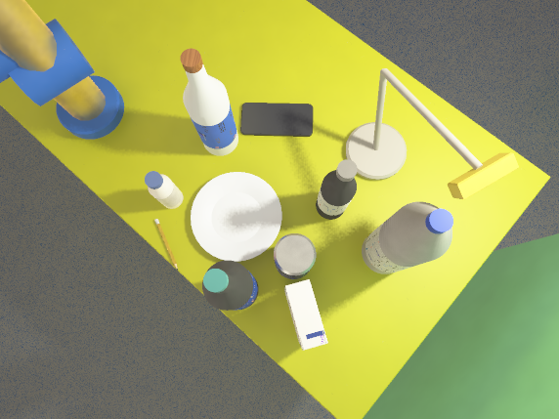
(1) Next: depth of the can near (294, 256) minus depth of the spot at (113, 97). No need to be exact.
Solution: approximately -15 cm
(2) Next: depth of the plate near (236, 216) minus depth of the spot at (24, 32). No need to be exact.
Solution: approximately 24 cm
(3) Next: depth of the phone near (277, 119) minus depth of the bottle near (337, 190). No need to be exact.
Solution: approximately 20 cm
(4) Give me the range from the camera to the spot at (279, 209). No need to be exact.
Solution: approximately 84 cm
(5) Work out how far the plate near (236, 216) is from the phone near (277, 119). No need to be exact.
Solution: approximately 23 cm
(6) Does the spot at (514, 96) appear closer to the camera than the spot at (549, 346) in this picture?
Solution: no
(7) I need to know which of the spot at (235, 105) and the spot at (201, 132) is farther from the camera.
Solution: the spot at (235, 105)
